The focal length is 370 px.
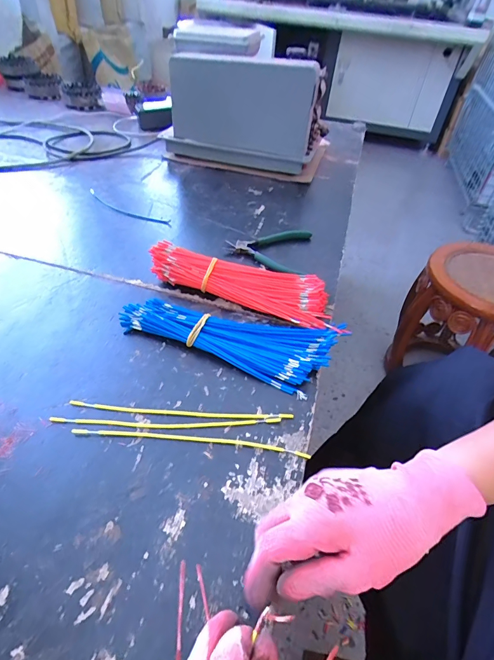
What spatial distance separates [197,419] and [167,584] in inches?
5.56

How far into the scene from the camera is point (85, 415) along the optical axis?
378mm

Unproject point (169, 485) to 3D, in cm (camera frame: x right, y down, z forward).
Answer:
(-6.9, 13.9, 33.2)

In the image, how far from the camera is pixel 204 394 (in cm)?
40.3

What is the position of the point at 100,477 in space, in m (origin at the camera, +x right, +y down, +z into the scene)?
(-0.133, 0.133, 0.337)

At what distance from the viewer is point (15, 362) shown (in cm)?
41.5

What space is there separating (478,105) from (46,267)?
221.5 centimetres

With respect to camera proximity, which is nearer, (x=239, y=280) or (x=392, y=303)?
(x=239, y=280)

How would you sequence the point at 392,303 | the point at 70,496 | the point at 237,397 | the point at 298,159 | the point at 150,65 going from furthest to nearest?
the point at 150,65
the point at 392,303
the point at 298,159
the point at 237,397
the point at 70,496

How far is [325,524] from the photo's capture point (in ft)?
0.772

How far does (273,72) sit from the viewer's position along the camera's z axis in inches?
27.83

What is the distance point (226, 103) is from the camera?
784 millimetres

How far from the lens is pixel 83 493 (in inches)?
12.84

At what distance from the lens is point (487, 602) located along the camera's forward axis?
34.7 cm

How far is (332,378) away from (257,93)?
0.760 meters

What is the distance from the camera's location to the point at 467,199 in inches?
68.45

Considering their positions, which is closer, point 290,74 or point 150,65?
point 290,74

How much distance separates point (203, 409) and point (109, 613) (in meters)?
0.179

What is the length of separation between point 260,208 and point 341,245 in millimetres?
172

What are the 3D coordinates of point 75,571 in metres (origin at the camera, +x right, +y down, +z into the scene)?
(-0.130, 0.183, 0.282)

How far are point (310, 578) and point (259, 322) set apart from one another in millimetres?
298

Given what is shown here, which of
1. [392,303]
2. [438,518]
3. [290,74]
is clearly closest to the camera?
[438,518]

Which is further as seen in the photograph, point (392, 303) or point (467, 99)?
point (467, 99)
